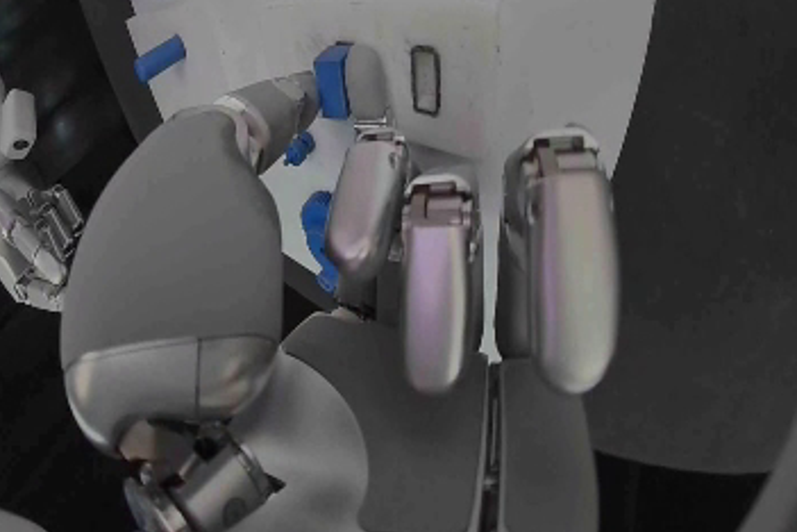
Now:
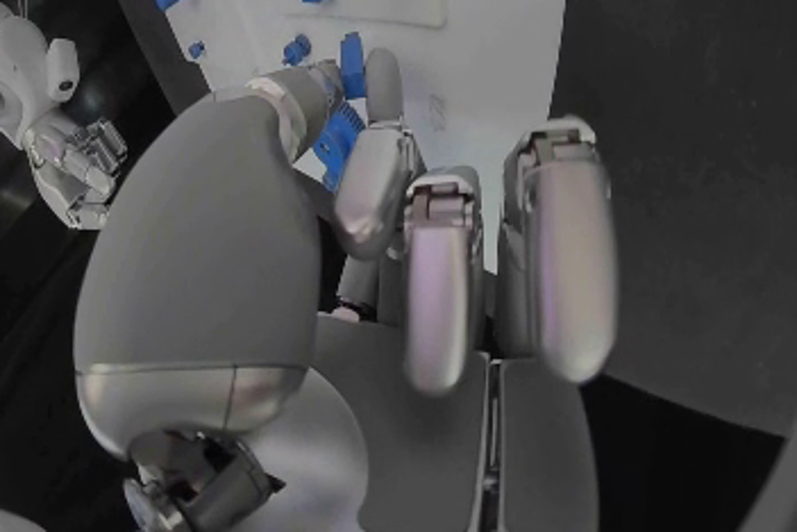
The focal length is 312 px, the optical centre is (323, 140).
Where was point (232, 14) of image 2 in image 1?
[224, 95]
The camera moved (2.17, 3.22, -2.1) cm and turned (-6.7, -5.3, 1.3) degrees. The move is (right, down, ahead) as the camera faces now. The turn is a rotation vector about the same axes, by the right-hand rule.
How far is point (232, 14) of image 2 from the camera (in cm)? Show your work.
Match in image 1: (224, 95)
Lens distortion: too large to triangulate
Depth by eye ≈ 24.2 cm
